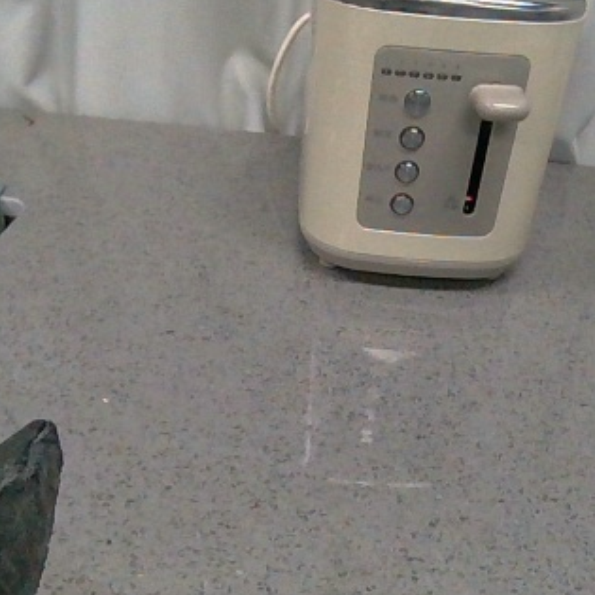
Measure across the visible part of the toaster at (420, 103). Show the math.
Actual span ~ 14.5 cm
Endpoints: (306, 95), (558, 114)
Span in pixels = sqrt((558 - 306)**2 + (114 - 95)**2) = 253 px
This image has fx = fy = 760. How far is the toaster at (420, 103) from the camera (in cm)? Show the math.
Depth = focal length * actual span / span in pixels = 760 * 14.5 / 253 = 43.6 cm
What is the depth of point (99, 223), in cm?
55.1
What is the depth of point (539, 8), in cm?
39.4
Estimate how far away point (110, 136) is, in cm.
69.7
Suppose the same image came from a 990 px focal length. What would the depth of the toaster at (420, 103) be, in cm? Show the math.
Depth = focal length * actual span / span in pixels = 990 * 14.5 / 253 = 56.7 cm
